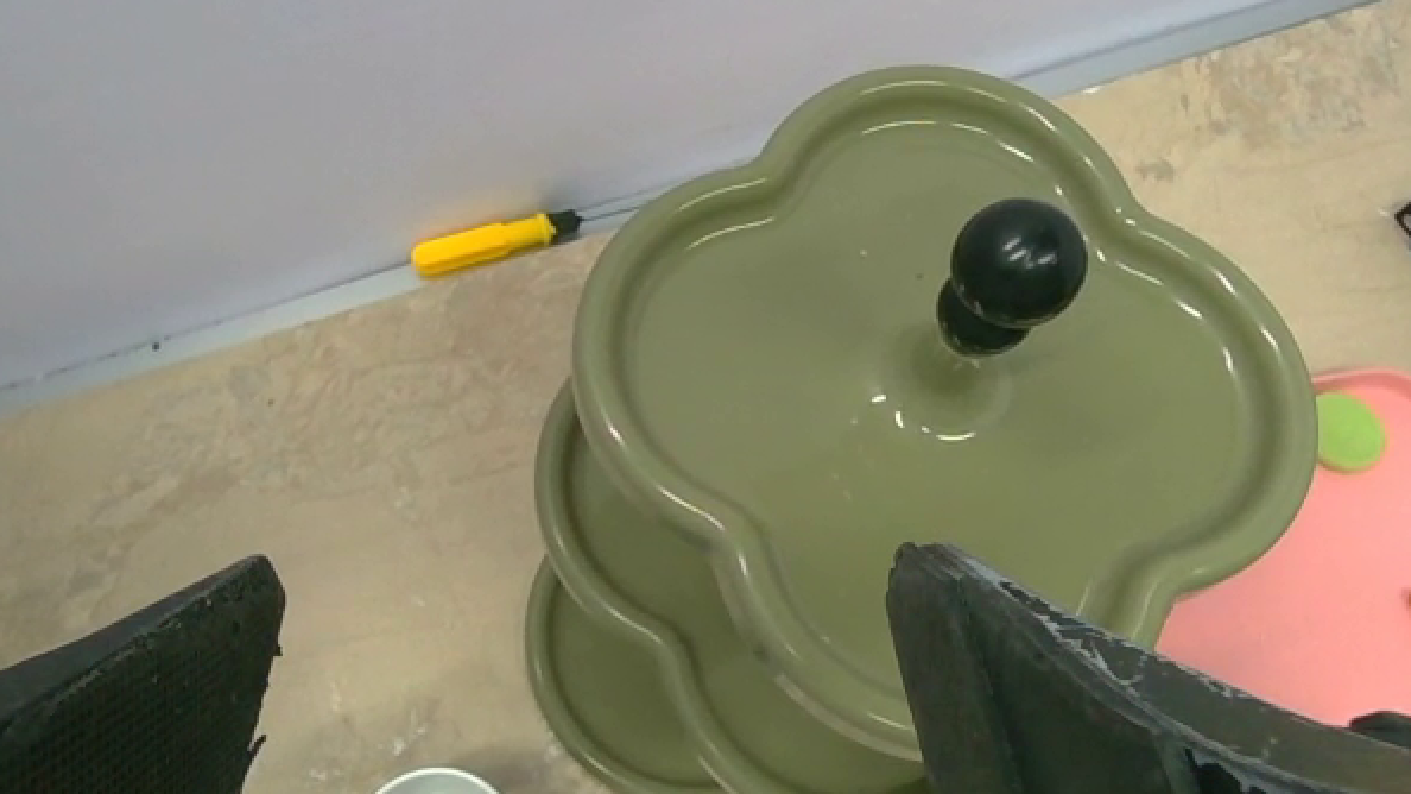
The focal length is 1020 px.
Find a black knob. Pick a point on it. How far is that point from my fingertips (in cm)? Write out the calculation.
Where the fingertips would meet: pixel (600, 568), depth ~ 14.8 cm
Black knob: pixel (1020, 248), depth ~ 22.5 cm
Forward = object depth - fingertip depth = 22.5 - 14.8 = 7.7 cm
Right of the fingertips ~ 8.9 cm
Down from the fingertips ~ -5.7 cm
Straight-line distance = sqrt(forward**2 + right**2 + down**2) = sqrt(7.7**2 + 8.9**2 + (-5.7)**2) = 13.1 cm
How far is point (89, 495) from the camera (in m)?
0.53
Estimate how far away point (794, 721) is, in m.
0.36
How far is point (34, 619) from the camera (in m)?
0.50
